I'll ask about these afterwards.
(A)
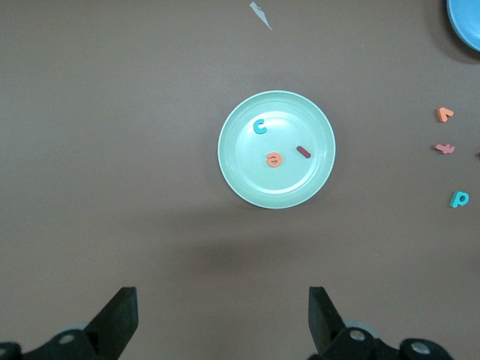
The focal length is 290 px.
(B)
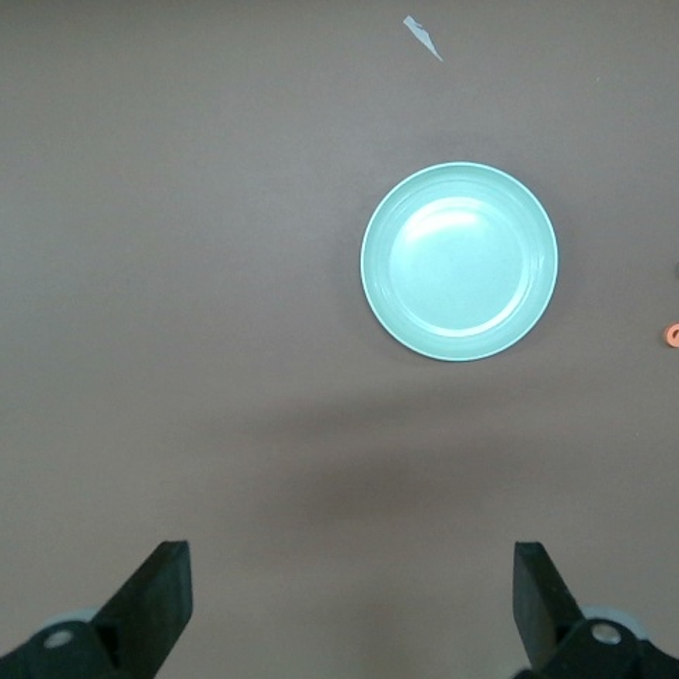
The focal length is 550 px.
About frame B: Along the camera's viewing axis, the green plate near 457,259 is 56.8 cm out.
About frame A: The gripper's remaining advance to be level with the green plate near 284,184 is 35.1 cm.
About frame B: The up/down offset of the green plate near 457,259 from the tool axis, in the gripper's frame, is 11.5 cm up.
